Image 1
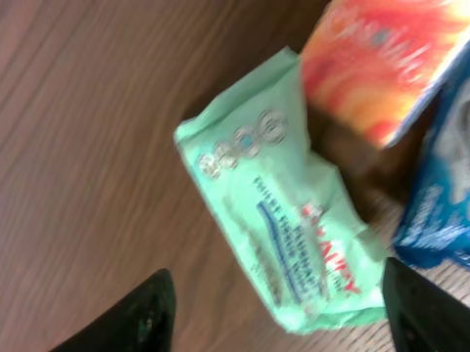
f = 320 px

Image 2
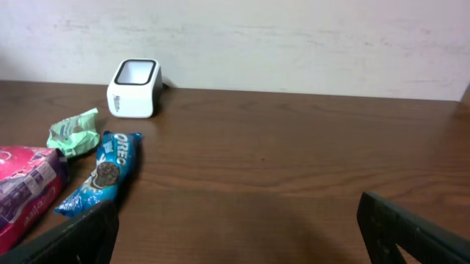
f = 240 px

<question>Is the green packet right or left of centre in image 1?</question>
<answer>Right</answer>
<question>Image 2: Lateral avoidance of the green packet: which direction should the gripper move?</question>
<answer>Right</answer>
